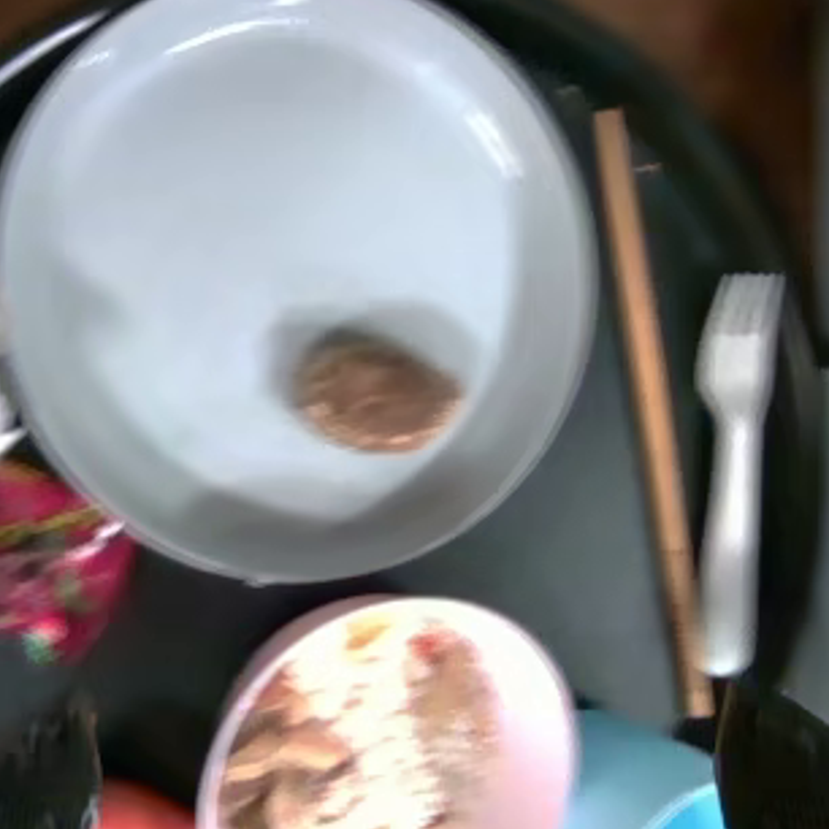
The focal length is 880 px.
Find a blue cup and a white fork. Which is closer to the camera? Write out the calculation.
Blue cup: at (624, 808), depth ~ 27.0 cm
White fork: at (732, 358), depth ~ 34.4 cm
Compare the depths: 27.0 < 34.4
Closer: blue cup
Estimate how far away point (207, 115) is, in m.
0.272
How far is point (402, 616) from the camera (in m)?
0.295
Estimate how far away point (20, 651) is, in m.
0.269
